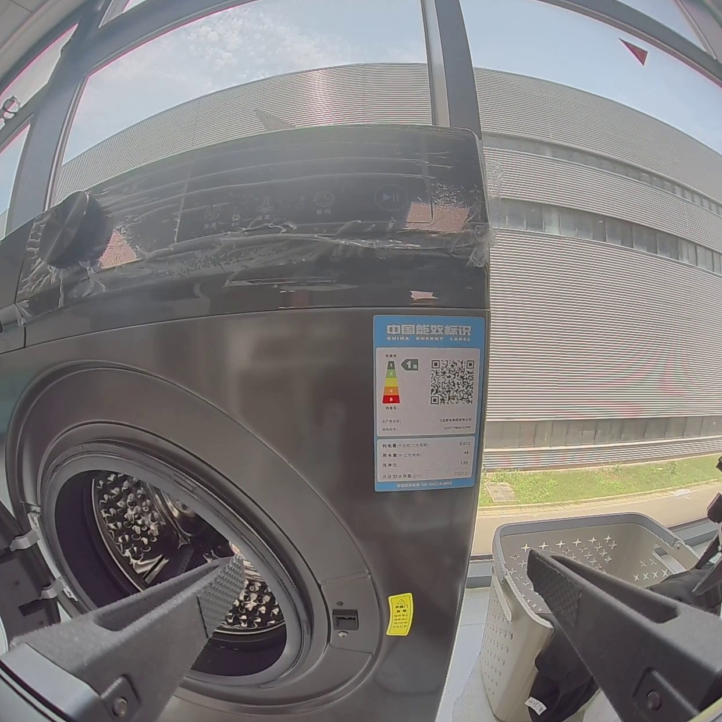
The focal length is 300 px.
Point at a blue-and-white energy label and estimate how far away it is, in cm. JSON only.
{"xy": [427, 399], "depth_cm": 17.8}
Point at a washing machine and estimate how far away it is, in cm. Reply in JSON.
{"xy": [288, 367], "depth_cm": 17.3}
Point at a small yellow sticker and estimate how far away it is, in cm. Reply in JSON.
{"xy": [398, 612], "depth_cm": 21.7}
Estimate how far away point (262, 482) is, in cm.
19.1
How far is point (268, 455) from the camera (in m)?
0.186
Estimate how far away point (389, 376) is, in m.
0.175
